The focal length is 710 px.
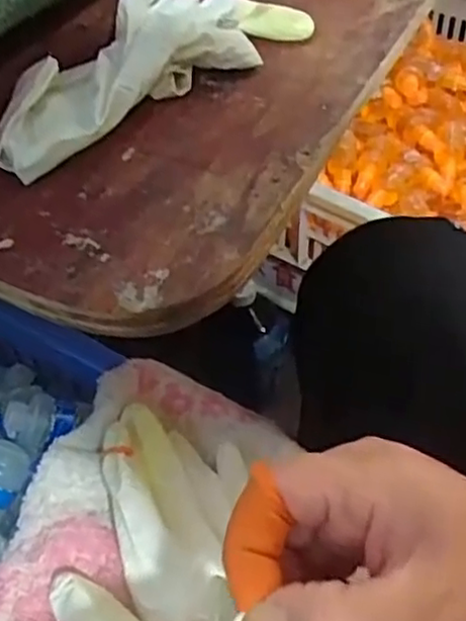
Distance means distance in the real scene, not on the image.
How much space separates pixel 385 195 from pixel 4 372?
1.426 ft

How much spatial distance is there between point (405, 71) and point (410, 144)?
88mm

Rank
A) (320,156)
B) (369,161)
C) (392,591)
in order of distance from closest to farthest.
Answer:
(392,591) → (320,156) → (369,161)

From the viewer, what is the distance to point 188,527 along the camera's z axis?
13.92 inches

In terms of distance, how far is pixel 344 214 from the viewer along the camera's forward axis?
27.43 inches

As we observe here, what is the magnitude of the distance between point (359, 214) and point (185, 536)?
41.8 cm

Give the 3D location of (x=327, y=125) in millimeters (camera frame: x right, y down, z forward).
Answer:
(45, -89, 339)

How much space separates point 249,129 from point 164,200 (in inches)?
2.39

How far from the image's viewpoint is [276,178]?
0.321 meters

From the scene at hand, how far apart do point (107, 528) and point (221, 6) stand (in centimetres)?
27.9

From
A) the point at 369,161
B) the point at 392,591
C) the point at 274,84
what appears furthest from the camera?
the point at 369,161

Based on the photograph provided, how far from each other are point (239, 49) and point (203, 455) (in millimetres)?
218

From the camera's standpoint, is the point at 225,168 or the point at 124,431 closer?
the point at 225,168

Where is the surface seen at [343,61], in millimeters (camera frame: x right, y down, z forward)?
(58, -131, 367)

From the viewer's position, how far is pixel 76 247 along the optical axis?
0.308 m

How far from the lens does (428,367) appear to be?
39.3 centimetres

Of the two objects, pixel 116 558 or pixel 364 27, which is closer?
pixel 116 558

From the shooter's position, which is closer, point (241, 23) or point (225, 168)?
point (225, 168)

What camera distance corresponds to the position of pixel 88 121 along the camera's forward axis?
1.096ft

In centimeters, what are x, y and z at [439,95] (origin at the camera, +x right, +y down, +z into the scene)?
(24.6, -25.6, 83.1)

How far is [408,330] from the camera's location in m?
0.401

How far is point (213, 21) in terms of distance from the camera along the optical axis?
36.4 centimetres

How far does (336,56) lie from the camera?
0.371 metres
